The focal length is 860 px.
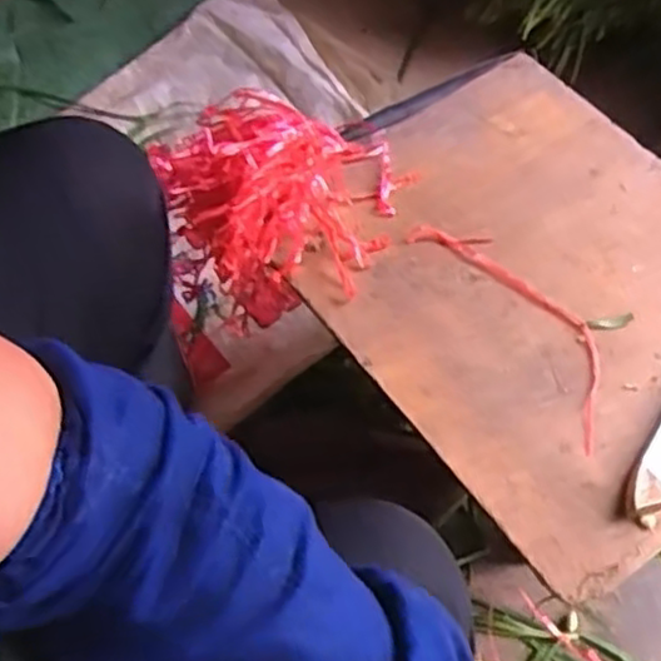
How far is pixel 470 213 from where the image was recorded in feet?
2.554

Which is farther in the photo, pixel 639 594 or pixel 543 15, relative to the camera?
pixel 543 15

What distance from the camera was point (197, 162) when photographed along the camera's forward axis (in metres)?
0.776

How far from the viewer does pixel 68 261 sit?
0.627 meters

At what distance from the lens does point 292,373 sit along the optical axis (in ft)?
3.270

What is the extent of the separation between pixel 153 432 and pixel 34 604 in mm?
72

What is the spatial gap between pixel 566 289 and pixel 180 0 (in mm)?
856

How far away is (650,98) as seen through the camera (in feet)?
3.824

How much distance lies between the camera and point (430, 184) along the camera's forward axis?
2.635 feet

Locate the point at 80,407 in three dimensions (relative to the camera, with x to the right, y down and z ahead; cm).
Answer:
(-9.3, 2.8, 32.7)

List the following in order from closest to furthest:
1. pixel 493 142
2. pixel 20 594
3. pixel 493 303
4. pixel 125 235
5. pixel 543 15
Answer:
pixel 20 594, pixel 125 235, pixel 493 303, pixel 493 142, pixel 543 15

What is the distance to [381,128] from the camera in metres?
0.864

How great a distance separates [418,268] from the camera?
75.7 centimetres

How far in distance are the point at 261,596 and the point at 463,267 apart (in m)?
0.469

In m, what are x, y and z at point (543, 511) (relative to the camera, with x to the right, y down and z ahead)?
(0.160, 0.135, 0.647)

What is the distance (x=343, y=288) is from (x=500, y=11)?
0.630m

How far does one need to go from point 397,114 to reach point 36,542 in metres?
0.657

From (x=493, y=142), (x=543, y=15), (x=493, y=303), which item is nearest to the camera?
(x=493, y=303)

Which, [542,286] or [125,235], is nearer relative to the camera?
[125,235]

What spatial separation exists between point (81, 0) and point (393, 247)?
2.760 ft

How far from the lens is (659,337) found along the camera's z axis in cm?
70.5

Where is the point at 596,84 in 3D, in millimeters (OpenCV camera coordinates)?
(373, -345, 1185)

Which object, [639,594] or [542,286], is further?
[639,594]
